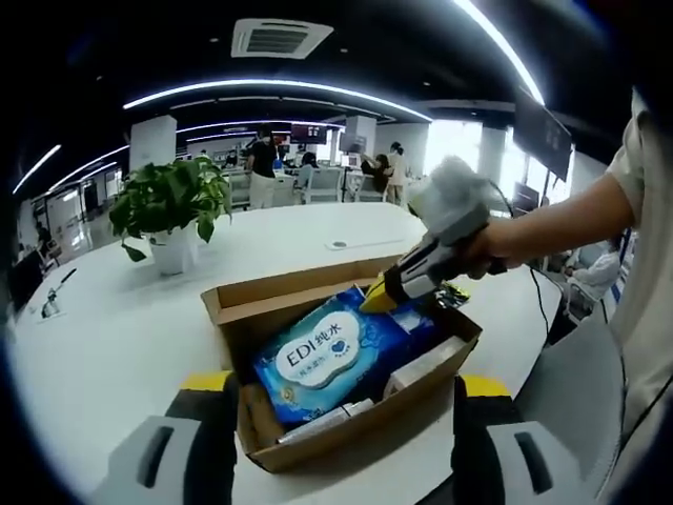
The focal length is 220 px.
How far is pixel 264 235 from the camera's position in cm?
72.0

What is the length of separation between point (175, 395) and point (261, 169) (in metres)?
2.78

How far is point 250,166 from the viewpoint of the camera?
7.668 ft

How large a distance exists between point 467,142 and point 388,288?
530.2 centimetres

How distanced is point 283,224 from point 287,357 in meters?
0.69

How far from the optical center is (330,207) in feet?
3.72

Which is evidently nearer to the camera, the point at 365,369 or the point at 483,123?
the point at 365,369

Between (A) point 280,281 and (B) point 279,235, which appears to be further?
(B) point 279,235

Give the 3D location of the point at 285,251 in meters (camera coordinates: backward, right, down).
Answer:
(-0.610, -0.174, -0.064)

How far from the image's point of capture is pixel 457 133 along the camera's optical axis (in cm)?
385.7

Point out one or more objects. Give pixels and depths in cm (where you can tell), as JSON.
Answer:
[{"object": "pack", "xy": [337, 358], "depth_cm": 22.7}, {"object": "white table", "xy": [105, 326]}, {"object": "potted plant", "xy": [167, 210], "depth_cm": 34.2}]

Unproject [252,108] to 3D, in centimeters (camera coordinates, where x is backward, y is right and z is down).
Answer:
(-415.8, -243.3, -428.6)

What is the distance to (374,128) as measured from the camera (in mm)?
5229

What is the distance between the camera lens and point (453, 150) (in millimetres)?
4102

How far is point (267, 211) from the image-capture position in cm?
99.5

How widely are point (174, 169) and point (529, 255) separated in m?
0.61

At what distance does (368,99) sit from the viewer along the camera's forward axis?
151.91 inches

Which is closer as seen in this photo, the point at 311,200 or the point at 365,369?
the point at 365,369
